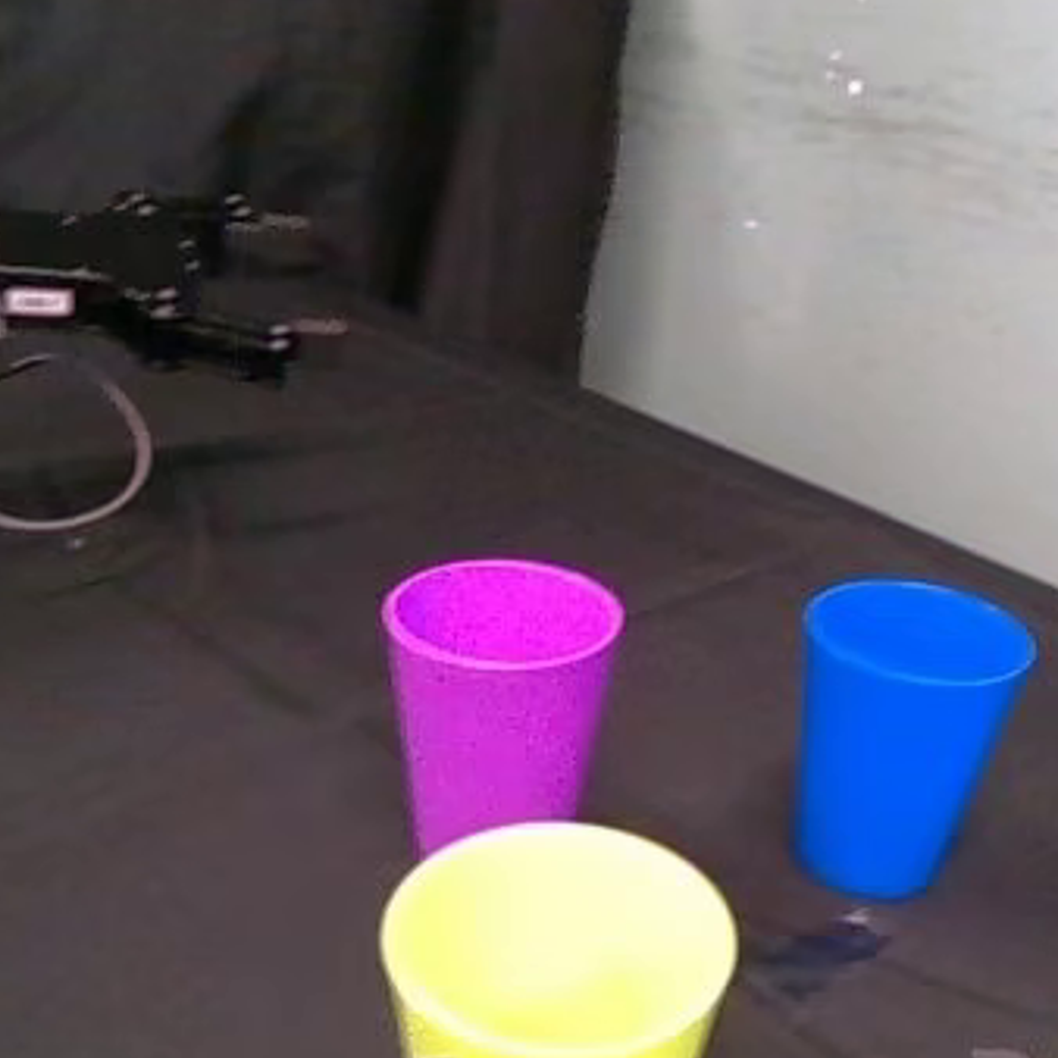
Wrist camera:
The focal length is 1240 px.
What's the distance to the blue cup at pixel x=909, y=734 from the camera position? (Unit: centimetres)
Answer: 33.6
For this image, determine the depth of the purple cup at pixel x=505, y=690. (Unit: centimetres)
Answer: 31.4
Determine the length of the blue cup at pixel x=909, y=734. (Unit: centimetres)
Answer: 9.6
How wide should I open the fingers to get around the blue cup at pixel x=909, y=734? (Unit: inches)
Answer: 2.2
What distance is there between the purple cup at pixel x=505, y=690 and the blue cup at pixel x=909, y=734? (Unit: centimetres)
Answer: 11.0
